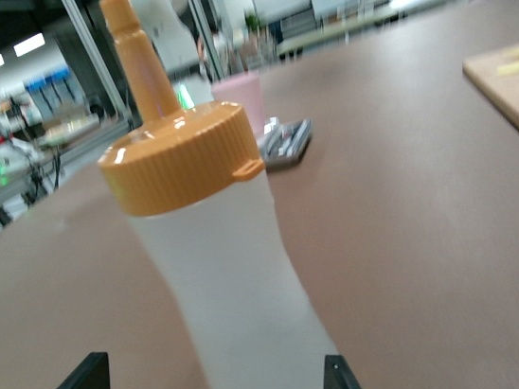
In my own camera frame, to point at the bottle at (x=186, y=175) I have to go up.
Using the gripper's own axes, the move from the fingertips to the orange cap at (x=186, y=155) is 0.005 m to the left, 0.086 m up and 0.056 m back.
